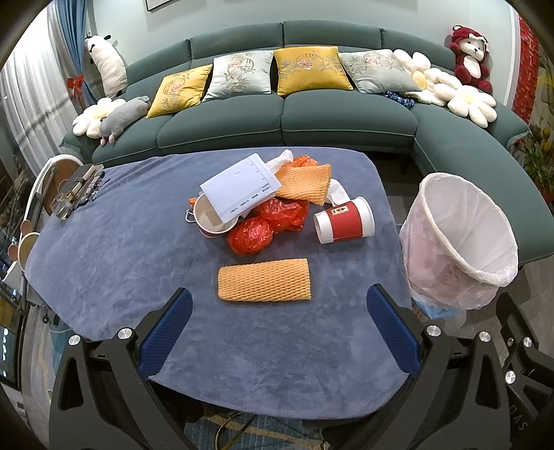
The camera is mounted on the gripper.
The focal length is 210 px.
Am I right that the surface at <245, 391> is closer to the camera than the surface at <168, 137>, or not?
yes
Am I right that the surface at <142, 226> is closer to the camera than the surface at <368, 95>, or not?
yes
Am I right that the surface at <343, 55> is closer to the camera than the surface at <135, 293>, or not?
no
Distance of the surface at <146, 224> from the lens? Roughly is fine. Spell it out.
four hundred thirty-three millimetres
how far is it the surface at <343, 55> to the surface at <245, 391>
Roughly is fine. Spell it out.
one thousand five hundred ninety-six millimetres
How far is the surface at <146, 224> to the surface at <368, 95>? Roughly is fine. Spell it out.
one thousand one hundred ninety millimetres
